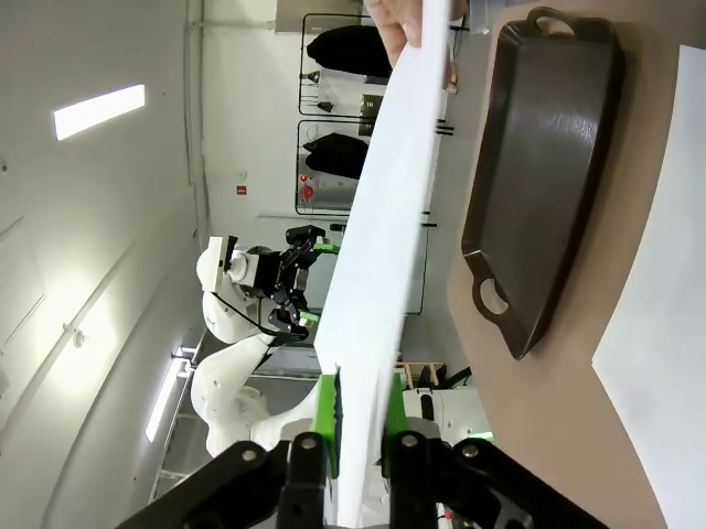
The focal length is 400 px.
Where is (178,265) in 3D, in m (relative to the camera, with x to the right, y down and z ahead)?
(-1.787, -0.103, 3.746)

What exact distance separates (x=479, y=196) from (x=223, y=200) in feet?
13.42

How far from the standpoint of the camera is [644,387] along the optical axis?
25.5 centimetres

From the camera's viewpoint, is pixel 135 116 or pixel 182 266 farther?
pixel 182 266

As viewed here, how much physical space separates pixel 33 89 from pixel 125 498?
3.06 m

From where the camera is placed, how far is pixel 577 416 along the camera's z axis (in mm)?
347

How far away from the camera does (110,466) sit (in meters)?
2.40

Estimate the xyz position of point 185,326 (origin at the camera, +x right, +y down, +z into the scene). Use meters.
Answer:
(-1.834, 0.557, 4.020)

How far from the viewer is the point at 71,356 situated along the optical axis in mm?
2061

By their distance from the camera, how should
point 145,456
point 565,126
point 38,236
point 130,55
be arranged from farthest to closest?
point 145,456 > point 130,55 > point 38,236 > point 565,126

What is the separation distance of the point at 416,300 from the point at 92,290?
3.54 m

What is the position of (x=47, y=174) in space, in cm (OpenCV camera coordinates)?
(-178.2, -58.4, 176.3)

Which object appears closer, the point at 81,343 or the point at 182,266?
the point at 81,343

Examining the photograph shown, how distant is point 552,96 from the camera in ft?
1.31

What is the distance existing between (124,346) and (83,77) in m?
2.03

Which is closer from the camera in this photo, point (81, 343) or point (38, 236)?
point (38, 236)

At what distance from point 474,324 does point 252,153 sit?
3790mm

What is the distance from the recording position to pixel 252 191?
4.21 meters

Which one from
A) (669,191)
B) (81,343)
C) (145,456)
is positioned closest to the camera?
(669,191)

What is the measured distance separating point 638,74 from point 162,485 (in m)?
3.65

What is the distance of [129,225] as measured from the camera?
2.79 m

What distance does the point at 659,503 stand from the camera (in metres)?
0.20

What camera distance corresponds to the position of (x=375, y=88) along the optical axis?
3.54m
